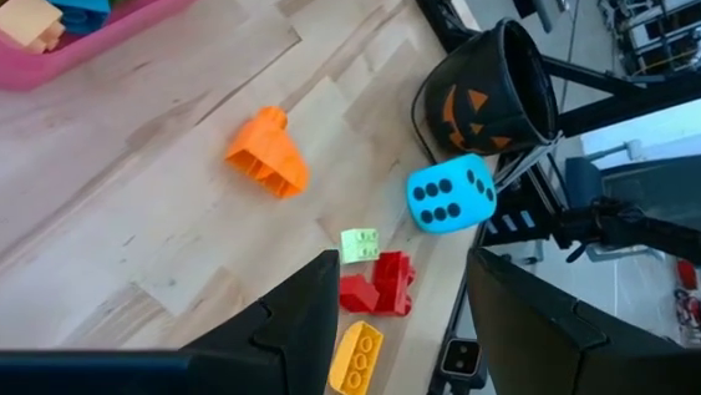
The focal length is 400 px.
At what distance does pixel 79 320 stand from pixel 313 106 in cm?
26.9

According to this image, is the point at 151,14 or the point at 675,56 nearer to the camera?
the point at 151,14

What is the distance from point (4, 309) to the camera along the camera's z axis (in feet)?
0.733

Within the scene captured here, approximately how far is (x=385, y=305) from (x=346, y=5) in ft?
1.179

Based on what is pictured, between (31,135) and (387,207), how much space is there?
0.323 m

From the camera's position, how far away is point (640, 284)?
15.526 ft

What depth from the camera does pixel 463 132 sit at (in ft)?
1.722

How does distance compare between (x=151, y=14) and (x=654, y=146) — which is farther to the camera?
(x=654, y=146)

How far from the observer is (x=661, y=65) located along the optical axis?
441.4cm

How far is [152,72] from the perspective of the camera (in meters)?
0.308

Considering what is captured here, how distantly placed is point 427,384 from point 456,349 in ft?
0.165

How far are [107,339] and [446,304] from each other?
0.372 meters

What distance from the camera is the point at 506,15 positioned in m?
0.950

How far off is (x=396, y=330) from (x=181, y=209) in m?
0.254

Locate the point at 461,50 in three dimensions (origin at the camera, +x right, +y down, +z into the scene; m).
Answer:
(0.145, -0.192, 0.516)

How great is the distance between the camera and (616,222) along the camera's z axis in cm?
71.3

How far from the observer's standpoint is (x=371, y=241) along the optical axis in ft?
1.325

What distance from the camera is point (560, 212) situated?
81.8 cm

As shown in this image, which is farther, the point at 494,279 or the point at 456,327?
the point at 456,327

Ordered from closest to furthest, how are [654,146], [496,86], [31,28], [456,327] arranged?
[31,28] < [496,86] < [456,327] < [654,146]

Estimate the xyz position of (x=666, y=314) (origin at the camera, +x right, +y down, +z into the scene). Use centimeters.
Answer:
(423.2, 156.8, 514.1)

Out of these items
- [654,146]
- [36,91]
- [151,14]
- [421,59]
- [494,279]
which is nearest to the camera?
[494,279]

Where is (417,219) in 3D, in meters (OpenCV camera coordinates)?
(0.082, 0.027, 0.487)
